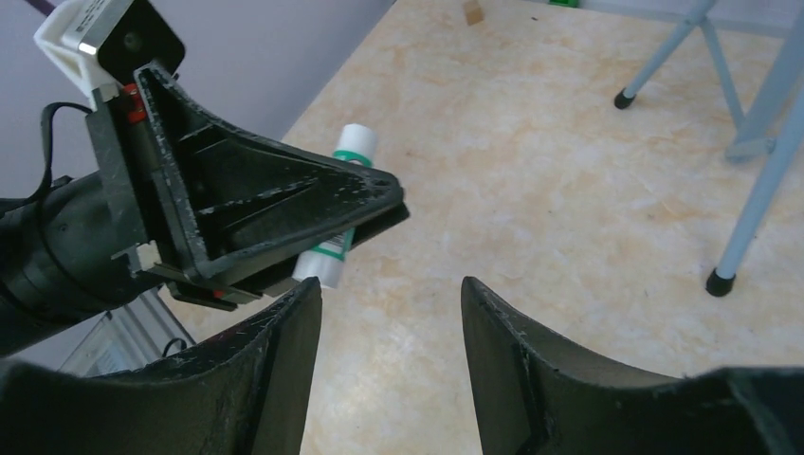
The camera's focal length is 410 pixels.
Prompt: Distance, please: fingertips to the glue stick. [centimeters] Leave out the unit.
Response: 3.8

